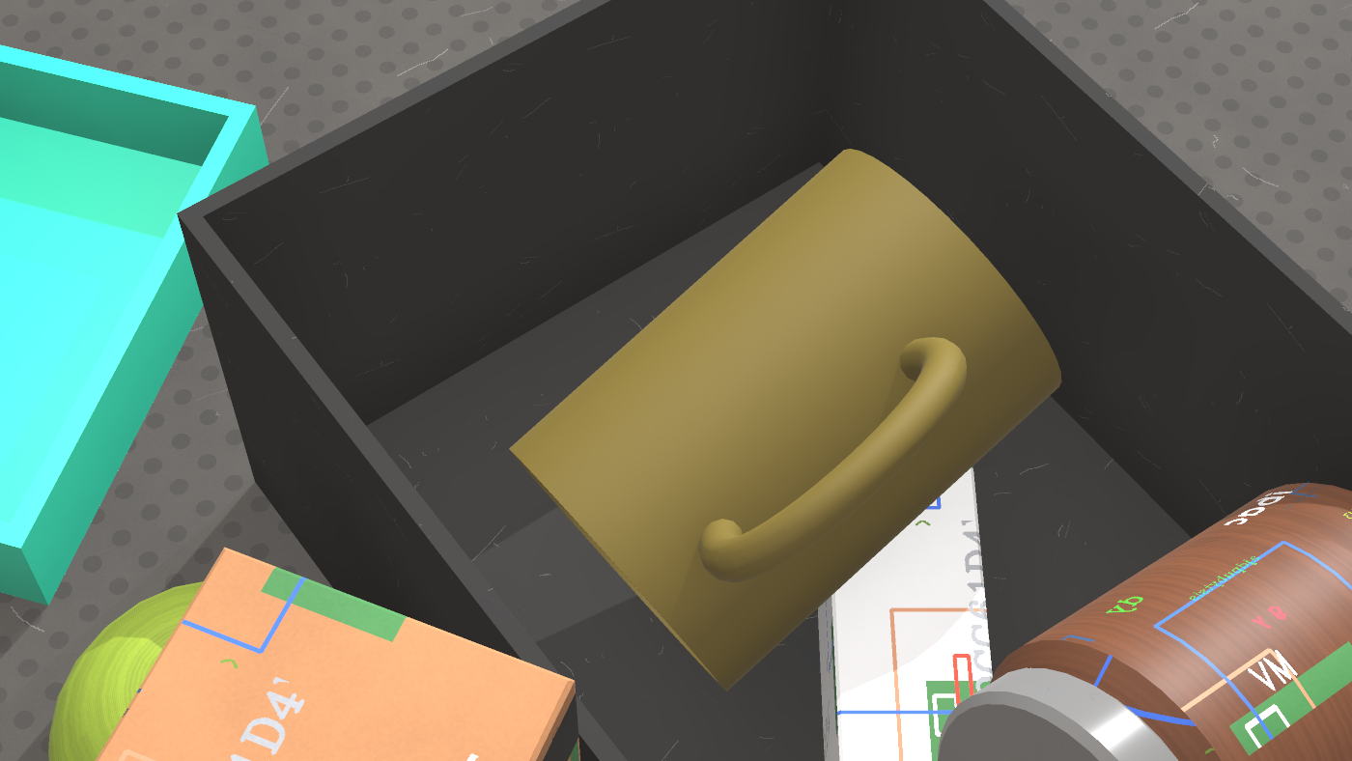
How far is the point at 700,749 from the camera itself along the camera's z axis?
567 millimetres

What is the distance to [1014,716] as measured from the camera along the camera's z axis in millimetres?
459

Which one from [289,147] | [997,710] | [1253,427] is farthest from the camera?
[289,147]

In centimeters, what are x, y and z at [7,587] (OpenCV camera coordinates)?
(-17.8, 5.5, 59.1)

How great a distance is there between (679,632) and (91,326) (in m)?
0.228

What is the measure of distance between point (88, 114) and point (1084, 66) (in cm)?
30.8

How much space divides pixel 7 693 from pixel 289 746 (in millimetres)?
261

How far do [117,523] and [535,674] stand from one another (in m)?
0.287

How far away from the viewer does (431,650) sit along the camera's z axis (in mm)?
354

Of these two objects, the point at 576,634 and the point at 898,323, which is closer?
the point at 898,323

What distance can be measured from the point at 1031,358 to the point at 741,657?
0.098 metres

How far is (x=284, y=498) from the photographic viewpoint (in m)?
0.589

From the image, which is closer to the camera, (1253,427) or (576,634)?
(1253,427)

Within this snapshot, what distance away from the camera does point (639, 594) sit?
1.885 ft

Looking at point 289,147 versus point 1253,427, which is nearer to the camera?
point 1253,427

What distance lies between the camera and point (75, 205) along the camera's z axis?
2.179ft

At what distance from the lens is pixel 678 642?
58.4 centimetres

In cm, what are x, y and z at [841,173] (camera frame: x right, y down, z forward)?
(4.0, -5.0, 53.1)

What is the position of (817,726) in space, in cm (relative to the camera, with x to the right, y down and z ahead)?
(3.6, 8.9, 57.1)

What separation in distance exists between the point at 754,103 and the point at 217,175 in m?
0.155

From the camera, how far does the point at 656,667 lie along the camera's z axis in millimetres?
580

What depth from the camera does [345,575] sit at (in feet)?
1.873

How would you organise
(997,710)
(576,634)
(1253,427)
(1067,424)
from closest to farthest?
(997,710), (1253,427), (576,634), (1067,424)
